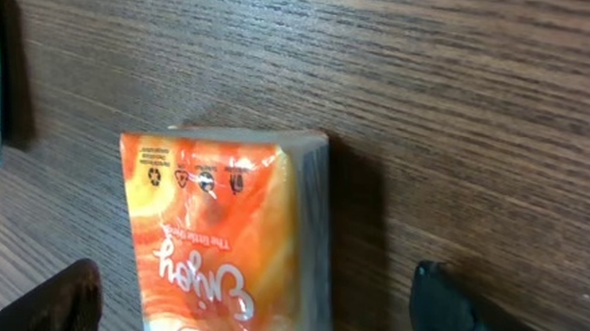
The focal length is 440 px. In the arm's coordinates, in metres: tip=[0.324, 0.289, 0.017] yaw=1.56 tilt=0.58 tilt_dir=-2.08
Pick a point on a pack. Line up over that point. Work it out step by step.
Pack: at (226, 242)
Going straight down, the gripper lands at: (254, 280)
Offset right in the picture: about -0.007 m
Offset up in the picture: about 0.008 m
Picture right, in the arm's axes = (cos(yaw), sin(yaw)) = (cos(1.56), sin(1.56)) = (0.011, 1.000)
Picture up, in the arm's axes = (-sin(yaw), cos(yaw)) = (-1.000, 0.011)
Move = offset right * picture right + offset up * picture up = -0.007 * (0.011, 1.000) + 0.008 * (-1.000, 0.011) = (-0.008, -0.007) m
Goal = tip + move = (0.324, 0.289) + (-0.008, -0.007) = (0.316, 0.282) m
Distance to move = sqrt((-0.008)^2 + (-0.007)^2) = 0.011 m
Already lined up (within 0.02 m)? 0.011 < 0.02, so yes
